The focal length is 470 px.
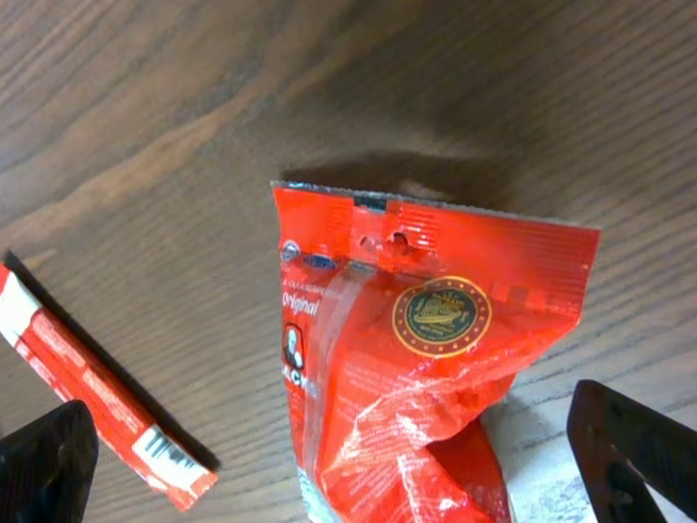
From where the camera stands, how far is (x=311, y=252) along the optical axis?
158mm

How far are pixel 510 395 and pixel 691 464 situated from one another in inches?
4.93

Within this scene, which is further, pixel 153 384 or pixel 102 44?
pixel 153 384

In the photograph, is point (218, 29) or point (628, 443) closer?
point (628, 443)

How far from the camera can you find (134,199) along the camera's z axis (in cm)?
21.1

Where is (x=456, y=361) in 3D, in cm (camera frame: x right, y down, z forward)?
(2.9, 2.7, 12.8)

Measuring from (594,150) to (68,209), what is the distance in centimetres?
22.8

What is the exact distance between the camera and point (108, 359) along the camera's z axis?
229 millimetres

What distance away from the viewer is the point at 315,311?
15.0 cm

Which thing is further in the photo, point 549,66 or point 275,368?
point 275,368

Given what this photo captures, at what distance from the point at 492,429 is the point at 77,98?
0.232m

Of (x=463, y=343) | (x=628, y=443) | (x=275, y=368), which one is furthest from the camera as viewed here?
(x=275, y=368)

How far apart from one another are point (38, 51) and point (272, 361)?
18.2cm

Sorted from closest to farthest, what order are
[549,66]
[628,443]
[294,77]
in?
1. [628,443]
2. [549,66]
3. [294,77]

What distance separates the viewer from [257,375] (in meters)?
0.210

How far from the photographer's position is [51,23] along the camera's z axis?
208 millimetres

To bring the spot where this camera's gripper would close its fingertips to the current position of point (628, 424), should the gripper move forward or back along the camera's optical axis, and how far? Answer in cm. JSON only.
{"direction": "back", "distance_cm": 1.9}

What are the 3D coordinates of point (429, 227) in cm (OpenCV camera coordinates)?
(2.3, -1.0, 13.6)

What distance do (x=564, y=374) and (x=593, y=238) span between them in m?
0.077

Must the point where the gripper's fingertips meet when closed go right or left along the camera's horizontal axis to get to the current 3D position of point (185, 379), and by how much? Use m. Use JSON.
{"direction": "left", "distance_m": 0.072}

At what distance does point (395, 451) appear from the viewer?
14.3 cm

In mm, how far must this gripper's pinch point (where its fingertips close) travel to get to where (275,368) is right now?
116

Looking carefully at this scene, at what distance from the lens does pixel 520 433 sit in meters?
0.186

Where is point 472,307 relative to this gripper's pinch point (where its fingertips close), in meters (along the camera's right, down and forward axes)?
(0.039, -0.022, 0.035)

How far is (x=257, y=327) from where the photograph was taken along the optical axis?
0.206m

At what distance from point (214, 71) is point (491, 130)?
11.4 centimetres

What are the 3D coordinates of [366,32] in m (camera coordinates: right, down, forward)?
(0.007, -0.085, 0.176)
